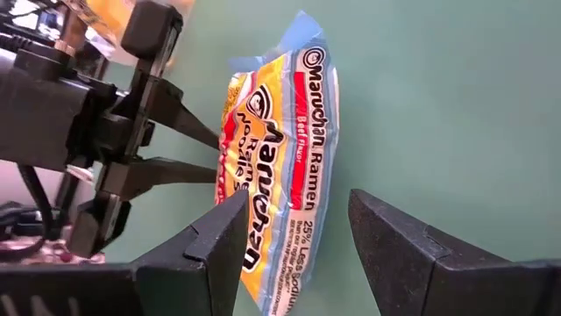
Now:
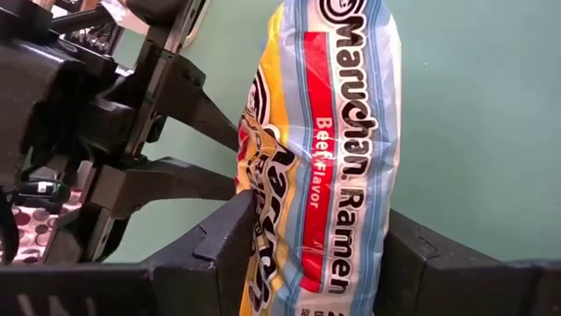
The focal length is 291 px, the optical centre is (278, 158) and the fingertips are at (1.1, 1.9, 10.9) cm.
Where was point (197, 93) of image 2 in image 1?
[177, 105]
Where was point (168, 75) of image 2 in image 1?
[156, 93]
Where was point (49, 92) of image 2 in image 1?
[81, 109]
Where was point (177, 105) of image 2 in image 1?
[163, 115]
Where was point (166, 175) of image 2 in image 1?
[160, 167]
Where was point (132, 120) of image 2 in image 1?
[130, 128]
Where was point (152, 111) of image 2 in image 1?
[144, 120]
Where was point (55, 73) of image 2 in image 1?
[85, 97]
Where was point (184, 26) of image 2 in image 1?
[163, 57]
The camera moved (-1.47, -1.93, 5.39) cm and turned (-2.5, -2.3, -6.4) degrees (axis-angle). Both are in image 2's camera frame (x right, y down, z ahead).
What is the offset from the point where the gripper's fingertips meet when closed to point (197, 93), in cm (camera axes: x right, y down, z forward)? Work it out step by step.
Match in image 1: (177, 105)
Lens distortion: small, but the point shifts too little to triangulate reliably
Depth by eye ≈ 15.4 cm
Right of the camera = (x − centre x) × depth ÷ focal length = (197 − 278) × 15.4 ÷ 291 = -4.3 cm
Down from the camera = (y − centre y) × depth ÷ focal length = (93 − 158) × 15.4 ÷ 291 = -3.4 cm
Offset = (right, down, depth) − fingertips = (-4.3, -3.4, 15.4) − (1.1, 1.9, 10.9) = (-5.4, -5.3, 4.5) cm
Is that point where the fingertips would close? no
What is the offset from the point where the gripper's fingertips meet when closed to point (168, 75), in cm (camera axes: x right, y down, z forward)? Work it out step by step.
Match in image 1: (156, 93)
Lens distortion: small
Without the rotation = (156, 93) rotated by (2.5, 2.3, 6.4) degrees = (177, 68)
Shift in x = 177 − 168 = 9 px, too small to triangulate
Depth by eye ≈ 14.2 cm
Right of the camera = (x − centre x) × depth ÷ focal length = (168 − 278) × 14.2 ÷ 291 = -5.4 cm
Down from the camera = (y − centre y) × depth ÷ focal length = (75 − 158) × 14.2 ÷ 291 = -4.1 cm
Offset = (right, down, depth) − fingertips = (-5.4, -4.1, 14.2) − (1.1, 1.9, 10.9) = (-6.5, -6.0, 3.3) cm
Is that point where the fingertips would close? no
